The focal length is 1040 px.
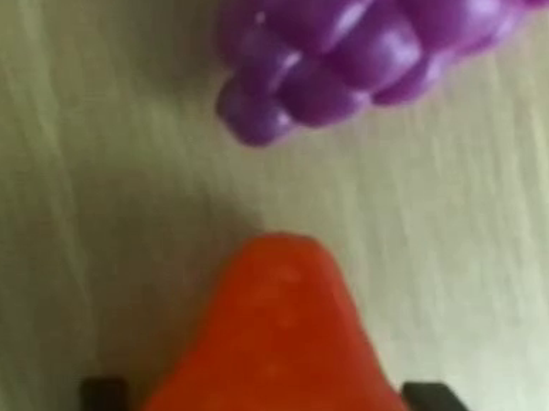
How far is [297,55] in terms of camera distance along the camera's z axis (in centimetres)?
15.1

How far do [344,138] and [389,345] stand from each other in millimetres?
38

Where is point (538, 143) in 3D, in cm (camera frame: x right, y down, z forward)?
(4.5, -1.0, 19.5)

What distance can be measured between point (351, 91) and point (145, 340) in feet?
0.170

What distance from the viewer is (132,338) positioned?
16.9 cm

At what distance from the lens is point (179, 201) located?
0.555 feet

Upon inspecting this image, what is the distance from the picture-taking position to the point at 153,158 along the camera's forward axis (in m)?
0.166

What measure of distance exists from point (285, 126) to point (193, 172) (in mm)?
19

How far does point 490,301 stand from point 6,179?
0.091m

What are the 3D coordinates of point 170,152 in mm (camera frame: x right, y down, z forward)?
(-17, -8, 167)

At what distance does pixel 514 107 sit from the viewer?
0.631 ft

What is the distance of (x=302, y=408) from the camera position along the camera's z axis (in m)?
0.145

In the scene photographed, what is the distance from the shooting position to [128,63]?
0.533 ft

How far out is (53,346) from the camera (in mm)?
163

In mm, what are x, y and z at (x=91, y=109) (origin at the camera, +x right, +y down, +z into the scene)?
(-28, -15, 161)

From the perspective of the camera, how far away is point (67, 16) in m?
0.158

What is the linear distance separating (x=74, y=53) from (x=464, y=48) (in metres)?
0.056
